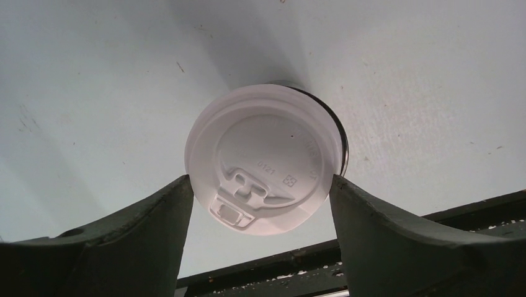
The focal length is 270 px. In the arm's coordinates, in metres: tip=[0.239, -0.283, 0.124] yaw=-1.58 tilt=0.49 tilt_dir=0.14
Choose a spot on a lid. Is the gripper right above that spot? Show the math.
Lid: pixel (265, 151)
Going straight down, the gripper lands at: (261, 181)
Gap right in the picture ≈ 0.003 m
Gap up in the picture ≈ 0.018 m
Picture right, in the arm's axes = (cos(yaw), sin(yaw)) = (cos(-1.58), sin(-1.58)) = (-0.009, -1.000)
Picture up, in the arm's axes = (-sin(yaw), cos(yaw)) = (1.000, -0.009)
Move = gap right × picture right + gap up × picture up = 0.003 × (-0.009, -1.000) + 0.018 × (1.000, -0.009) = (0.018, -0.003) m
Goal = tip + move = (0.239, -0.283) + (0.018, -0.003) = (0.257, -0.286) m
Length of the move = √(0.018² + (-0.003)²) = 0.018 m
Lined up (within 0.02 m)? 0.018 < 0.02, so yes
